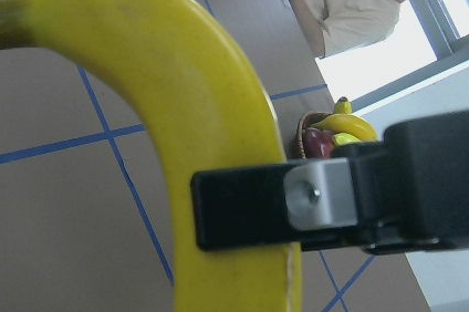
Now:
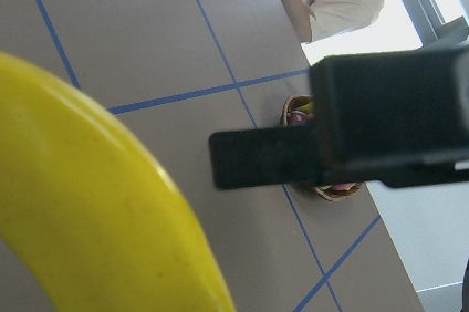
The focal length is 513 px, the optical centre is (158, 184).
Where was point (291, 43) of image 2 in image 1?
[305, 59]
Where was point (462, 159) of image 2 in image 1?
moved
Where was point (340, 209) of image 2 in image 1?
hidden
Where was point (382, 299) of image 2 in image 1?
out of view
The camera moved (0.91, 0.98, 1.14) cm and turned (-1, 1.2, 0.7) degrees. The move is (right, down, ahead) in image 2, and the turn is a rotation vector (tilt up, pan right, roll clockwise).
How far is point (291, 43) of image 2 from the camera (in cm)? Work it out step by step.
Same point in image 1: (305, 59)
Lens distortion: small
Corrected for the turn = (305, 59) rotated by (1, -1.2, -0.7) degrees = (292, 48)
Disparity in y = 48 - 43 = 5 px, too small to triangulate
Estimated depth ≈ 120.3 cm
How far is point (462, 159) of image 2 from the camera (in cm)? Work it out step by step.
Same point in image 1: it moved, so can't triangulate
Estimated depth ≈ 13.2 cm
